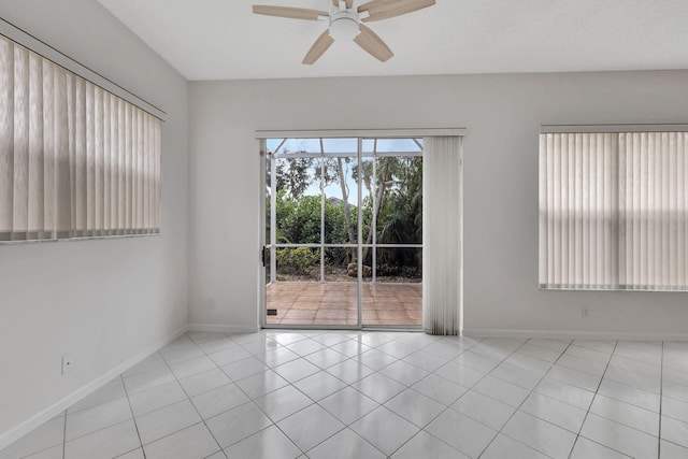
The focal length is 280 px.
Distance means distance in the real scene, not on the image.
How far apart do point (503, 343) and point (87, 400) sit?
3507mm

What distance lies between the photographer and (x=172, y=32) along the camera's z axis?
235 cm

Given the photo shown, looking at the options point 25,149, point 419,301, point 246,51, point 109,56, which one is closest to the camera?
point 25,149

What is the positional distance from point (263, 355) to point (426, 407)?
1.48 meters

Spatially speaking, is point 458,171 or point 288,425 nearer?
point 288,425

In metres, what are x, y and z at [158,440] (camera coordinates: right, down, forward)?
(-1.03, 1.17, 1.54)

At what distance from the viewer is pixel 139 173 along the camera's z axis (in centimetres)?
236

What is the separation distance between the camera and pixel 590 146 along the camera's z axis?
2.89 metres

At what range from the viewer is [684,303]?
9.30 feet

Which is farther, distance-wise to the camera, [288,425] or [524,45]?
[524,45]

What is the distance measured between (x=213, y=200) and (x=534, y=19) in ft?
11.1

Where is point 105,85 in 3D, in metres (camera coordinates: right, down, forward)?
(-1.74, -1.05, 2.03)

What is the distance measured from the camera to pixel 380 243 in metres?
4.79

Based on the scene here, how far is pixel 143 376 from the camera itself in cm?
219

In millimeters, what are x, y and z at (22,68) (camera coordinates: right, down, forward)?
(-1764, -884, 1519)

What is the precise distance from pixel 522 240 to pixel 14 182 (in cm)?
399

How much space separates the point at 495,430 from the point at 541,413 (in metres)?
0.41

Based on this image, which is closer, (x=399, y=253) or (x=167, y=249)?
(x=167, y=249)

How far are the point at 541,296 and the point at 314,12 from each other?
3333 millimetres

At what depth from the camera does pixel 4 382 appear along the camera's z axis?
1484 mm

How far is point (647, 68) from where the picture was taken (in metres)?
2.84

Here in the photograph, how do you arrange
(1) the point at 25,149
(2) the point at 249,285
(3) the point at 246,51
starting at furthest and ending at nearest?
(2) the point at 249,285, (3) the point at 246,51, (1) the point at 25,149

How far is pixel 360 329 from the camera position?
10.4ft
